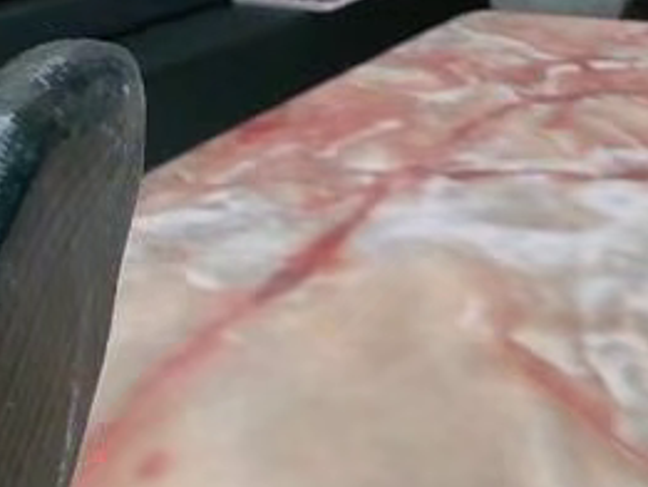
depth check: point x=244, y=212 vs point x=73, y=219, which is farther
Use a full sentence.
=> Between point x=244, y=212 and point x=73, y=219, the object deeper in the scene is point x=244, y=212.
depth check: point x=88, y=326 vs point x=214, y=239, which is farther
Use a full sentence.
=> Between point x=88, y=326 and point x=214, y=239, the object deeper in the scene is point x=214, y=239.
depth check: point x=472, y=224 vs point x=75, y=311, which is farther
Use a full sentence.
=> Between point x=472, y=224 and point x=75, y=311, the object deeper in the scene is point x=472, y=224.
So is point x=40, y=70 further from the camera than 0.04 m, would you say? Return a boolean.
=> true
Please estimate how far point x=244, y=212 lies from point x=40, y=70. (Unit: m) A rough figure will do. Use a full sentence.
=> Point x=244, y=212 and point x=40, y=70 sit about 0.43 m from each other.
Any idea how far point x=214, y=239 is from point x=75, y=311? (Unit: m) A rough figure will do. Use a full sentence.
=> distance from point x=214, y=239 to point x=75, y=311 is roughly 0.40 m
